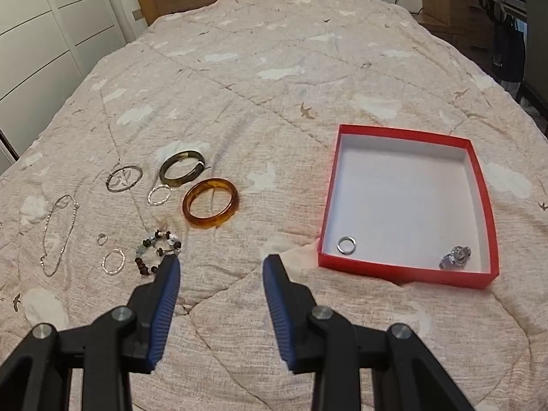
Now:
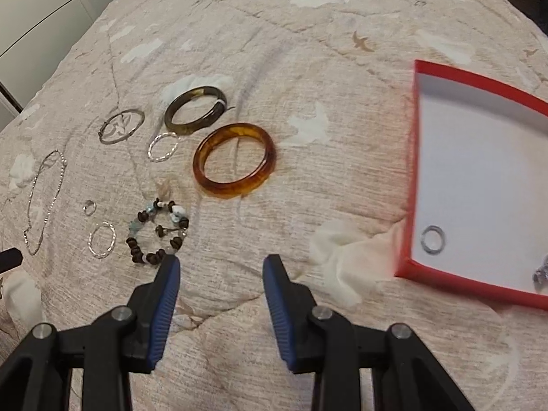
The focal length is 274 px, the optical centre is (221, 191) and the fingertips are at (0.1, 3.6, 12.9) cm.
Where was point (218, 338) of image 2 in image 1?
[203, 314]
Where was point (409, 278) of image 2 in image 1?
[326, 267]
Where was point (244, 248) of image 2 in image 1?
[218, 256]
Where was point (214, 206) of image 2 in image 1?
[198, 234]
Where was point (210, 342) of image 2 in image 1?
[197, 317]
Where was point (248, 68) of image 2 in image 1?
[220, 137]
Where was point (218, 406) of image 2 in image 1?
[204, 358]
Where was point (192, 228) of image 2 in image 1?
[184, 248]
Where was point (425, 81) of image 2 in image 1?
[347, 139]
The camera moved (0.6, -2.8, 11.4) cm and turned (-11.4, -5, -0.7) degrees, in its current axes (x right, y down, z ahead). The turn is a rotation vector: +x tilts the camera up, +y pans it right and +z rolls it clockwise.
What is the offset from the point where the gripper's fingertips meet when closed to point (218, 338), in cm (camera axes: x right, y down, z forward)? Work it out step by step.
In image 1: (203, 314)
Lens distortion: large, but it mostly cancels out here
With the camera's turn undone = (203, 314) rotated by (11.4, 5, 0.7) degrees = (226, 253)
Disparity in y = 253 − 338 = -85 px
Pixels from centre = 253 − 191 = 62 px
Depth = (focal length × move down − pixels from centre × move ahead) / disparity = (274 × (-2.8) − 62 × 11.4) / (-85) = (-767.2 − 706.8) / (-85) = -1474 / (-85) = 17.3 cm
Right of the camera ≈ -0.3 cm
Down from the camera ≈ 10.4 cm
Offset = (right, down, depth) − fingertips = (-0.3, 10.4, 17.3) − (0.1, 3.6, 12.9) = (-0.4, 6.8, 4.4) cm
Between the fingers? no
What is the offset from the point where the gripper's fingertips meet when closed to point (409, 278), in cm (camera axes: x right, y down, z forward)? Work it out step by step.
In image 1: (326, 267)
Lens distortion: too large to triangulate
Estimated depth ≈ 13.3 cm
Right of the camera ≈ 11.5 cm
Down from the camera ≈ 5.4 cm
Offset = (right, down, depth) − fingertips = (11.5, 5.4, 13.3) − (0.1, 3.6, 12.9) = (11.4, 1.8, 0.4) cm
Between the fingers? no
